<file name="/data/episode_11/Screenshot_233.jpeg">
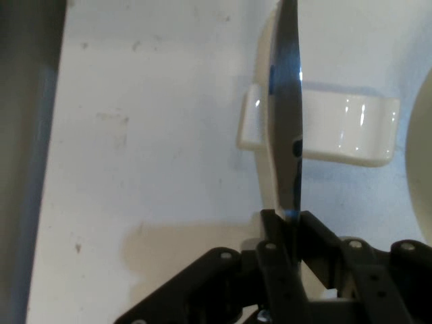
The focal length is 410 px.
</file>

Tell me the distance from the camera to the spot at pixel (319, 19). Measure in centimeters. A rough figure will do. 22 centimetres
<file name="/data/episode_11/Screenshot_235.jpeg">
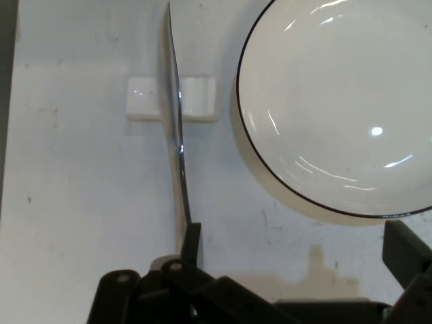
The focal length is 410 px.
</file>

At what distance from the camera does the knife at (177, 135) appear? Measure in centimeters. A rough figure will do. 33 centimetres
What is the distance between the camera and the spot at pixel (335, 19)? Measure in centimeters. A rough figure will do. 31 centimetres
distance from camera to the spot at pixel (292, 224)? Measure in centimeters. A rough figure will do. 30 centimetres
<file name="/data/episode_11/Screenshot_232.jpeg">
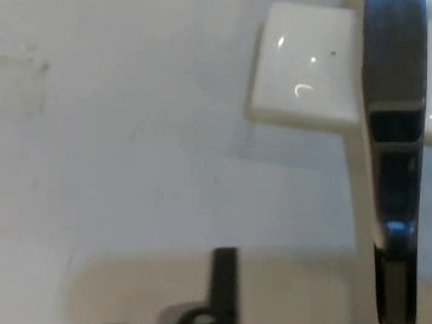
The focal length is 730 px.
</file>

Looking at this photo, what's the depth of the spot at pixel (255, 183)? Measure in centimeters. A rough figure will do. 22 centimetres
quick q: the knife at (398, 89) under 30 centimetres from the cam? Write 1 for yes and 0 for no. 1
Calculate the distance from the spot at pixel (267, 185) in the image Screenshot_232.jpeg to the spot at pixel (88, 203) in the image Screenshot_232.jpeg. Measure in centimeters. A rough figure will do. 6 centimetres
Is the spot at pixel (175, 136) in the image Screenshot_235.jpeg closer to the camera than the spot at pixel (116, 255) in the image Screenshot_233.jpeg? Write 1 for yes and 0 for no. 0
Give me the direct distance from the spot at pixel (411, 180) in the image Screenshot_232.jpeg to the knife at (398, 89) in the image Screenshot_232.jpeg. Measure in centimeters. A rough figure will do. 2 centimetres
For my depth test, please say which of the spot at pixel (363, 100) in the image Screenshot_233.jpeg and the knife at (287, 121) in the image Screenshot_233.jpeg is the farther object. The spot at pixel (363, 100) in the image Screenshot_233.jpeg
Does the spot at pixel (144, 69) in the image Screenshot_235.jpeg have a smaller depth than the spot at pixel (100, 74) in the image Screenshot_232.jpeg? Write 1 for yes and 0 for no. 0
